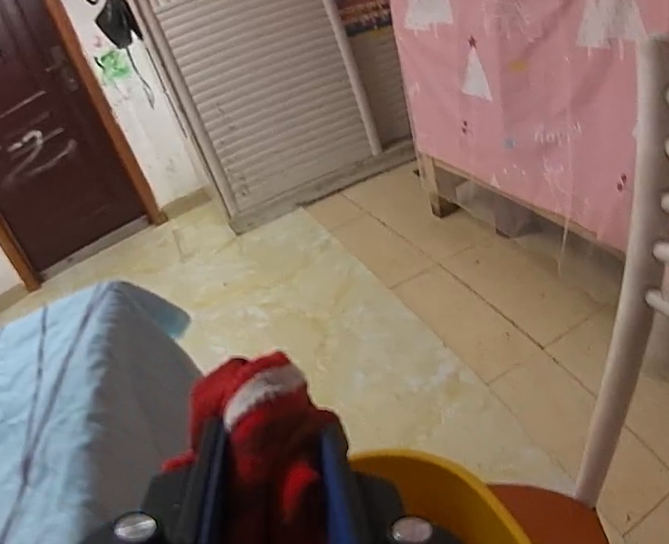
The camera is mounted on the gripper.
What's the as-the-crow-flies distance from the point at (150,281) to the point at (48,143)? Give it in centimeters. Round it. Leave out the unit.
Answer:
102
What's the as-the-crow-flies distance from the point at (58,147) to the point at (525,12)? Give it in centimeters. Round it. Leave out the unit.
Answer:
224
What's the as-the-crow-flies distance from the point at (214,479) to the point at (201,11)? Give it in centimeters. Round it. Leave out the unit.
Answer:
194
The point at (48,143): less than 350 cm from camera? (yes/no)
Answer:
Yes.
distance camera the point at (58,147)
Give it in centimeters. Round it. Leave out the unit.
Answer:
218
